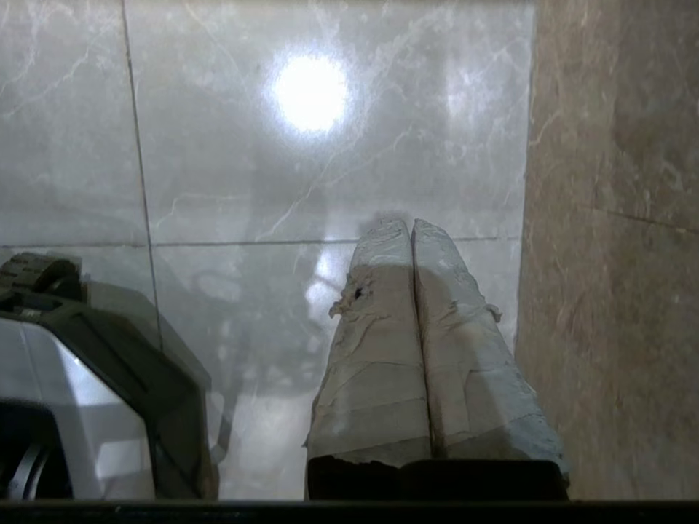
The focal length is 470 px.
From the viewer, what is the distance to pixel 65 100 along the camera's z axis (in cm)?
65.8

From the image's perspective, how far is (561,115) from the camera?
0.591 meters

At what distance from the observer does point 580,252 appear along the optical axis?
55.4 cm

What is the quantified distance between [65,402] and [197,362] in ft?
0.875

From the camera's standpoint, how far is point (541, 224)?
0.666 metres

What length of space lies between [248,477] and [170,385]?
283mm

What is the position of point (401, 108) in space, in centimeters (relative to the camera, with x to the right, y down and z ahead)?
(7.7, -22.5, 68.5)

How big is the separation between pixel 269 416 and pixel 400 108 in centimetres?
54.3

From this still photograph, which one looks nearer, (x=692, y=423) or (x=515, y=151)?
(x=692, y=423)

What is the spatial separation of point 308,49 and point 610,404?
23.31 inches

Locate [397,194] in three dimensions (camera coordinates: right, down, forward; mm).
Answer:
(74, -103, 714)

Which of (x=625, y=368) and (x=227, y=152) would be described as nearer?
(x=625, y=368)

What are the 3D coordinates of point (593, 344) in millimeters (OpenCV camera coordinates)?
(284, 96, 531)

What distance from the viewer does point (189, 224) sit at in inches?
27.90

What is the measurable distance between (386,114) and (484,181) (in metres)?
0.182

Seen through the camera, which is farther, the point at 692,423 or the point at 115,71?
the point at 115,71

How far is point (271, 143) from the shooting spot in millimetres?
687

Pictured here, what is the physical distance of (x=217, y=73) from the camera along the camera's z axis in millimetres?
661

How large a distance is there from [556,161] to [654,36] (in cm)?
21.6

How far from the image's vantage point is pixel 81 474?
0.540m

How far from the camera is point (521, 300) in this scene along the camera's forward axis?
749 millimetres
